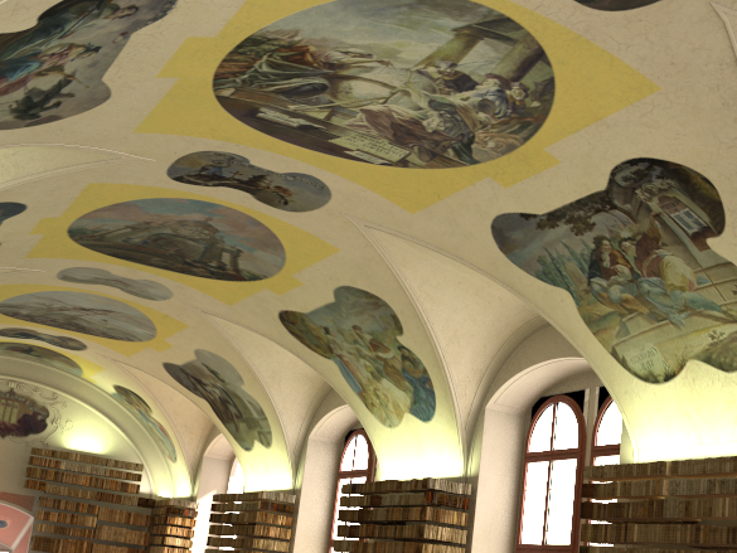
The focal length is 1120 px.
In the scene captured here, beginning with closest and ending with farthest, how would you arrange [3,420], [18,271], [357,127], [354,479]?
[357,127] < [18,271] < [354,479] < [3,420]

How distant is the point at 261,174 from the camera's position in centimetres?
1651

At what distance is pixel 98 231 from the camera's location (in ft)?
65.2

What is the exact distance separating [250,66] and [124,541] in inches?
937

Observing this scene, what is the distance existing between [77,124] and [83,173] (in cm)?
246

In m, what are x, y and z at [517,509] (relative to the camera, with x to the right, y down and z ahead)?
(2.68, 4.21, 19.95)

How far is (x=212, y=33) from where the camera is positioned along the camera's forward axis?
11812 mm

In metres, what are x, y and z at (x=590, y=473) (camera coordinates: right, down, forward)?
(3.08, 2.73, 15.38)

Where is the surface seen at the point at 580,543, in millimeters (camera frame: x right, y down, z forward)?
(3487, 4398, 18169)

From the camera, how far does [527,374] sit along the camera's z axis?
1942cm

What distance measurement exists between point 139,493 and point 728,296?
81.6ft

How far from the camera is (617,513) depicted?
14665 millimetres

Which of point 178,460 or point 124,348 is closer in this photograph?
point 124,348

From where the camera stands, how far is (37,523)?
32.3 metres

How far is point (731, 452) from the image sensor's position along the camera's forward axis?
14322 millimetres

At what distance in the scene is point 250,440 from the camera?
28.7 meters

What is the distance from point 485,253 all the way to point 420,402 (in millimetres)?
5234

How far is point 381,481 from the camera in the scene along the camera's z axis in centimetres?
2091

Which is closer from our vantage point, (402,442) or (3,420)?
(402,442)

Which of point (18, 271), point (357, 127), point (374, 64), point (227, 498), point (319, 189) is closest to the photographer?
point (374, 64)

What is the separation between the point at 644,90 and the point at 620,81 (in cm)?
27

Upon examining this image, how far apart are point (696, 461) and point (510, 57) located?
18.2ft

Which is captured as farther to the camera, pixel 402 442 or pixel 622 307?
pixel 402 442
